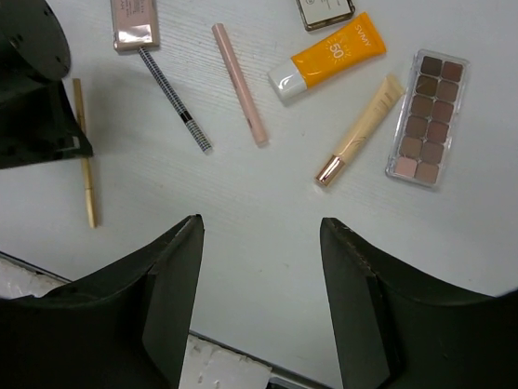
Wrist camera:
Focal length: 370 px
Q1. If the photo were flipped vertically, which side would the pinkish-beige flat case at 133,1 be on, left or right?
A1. left

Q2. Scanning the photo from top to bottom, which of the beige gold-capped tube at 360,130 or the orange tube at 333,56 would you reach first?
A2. the orange tube

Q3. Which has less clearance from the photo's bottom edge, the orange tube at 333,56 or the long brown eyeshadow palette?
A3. the long brown eyeshadow palette

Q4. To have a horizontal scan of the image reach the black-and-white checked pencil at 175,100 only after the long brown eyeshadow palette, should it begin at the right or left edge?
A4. right

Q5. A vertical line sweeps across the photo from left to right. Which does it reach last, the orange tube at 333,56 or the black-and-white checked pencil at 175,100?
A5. the orange tube

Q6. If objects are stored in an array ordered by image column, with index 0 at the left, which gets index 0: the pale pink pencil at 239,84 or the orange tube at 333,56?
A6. the pale pink pencil

